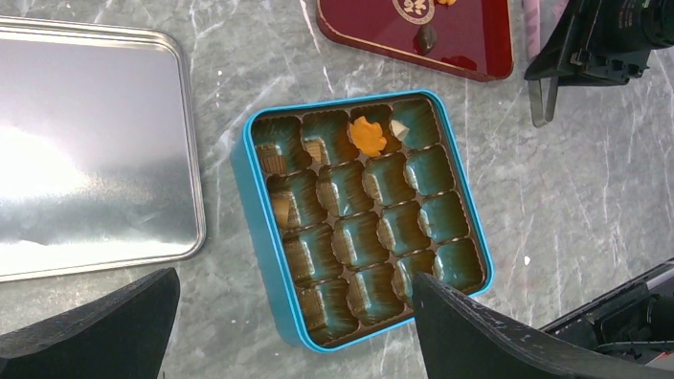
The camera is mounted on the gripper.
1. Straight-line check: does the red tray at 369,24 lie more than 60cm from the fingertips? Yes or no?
No.
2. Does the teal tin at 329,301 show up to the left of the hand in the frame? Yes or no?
No.
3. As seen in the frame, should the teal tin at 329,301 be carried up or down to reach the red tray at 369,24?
Up.
